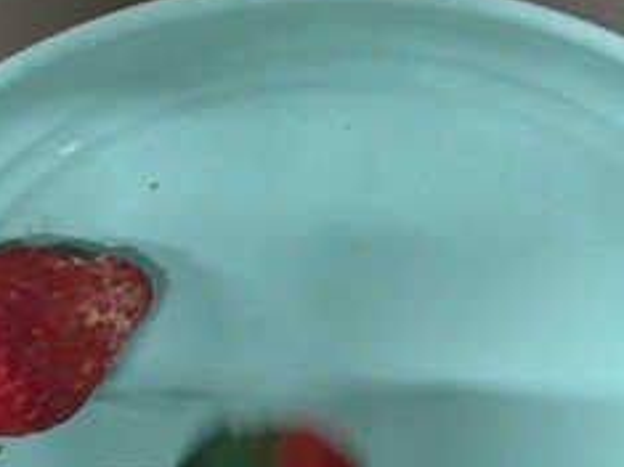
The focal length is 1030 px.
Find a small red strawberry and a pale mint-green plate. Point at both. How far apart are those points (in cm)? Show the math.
Small red strawberry: at (19, 327), depth ≈ 15.2 cm
Pale mint-green plate: at (450, 224), depth ≈ 17.3 cm
Gap across the image ≈ 6.7 cm
Depth gap = 17.3 - 15.2 = 2.1 cm
Distance = sqrt(gap across the image^2 + depth gap^2) = sqrt(6.7^2 + 2.1^2) = 7.0 cm
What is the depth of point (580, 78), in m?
0.15
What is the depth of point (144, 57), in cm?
14.9
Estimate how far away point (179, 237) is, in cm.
17.4
